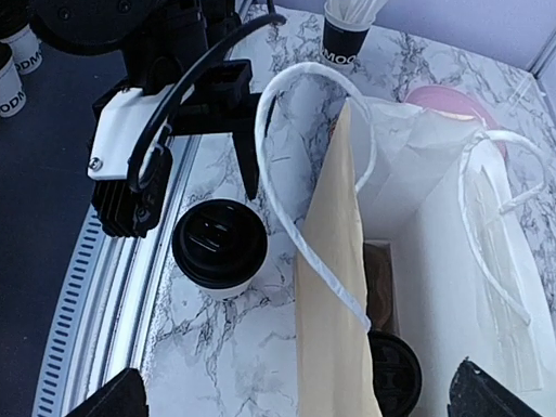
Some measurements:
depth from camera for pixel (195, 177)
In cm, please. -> 50.4 cm
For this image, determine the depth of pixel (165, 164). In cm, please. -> 19.3 cm
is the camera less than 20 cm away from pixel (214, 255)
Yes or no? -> no
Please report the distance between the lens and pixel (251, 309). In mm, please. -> 425 mm
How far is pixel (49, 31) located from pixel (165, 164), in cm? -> 9.2 cm
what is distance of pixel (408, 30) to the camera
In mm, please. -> 769 mm
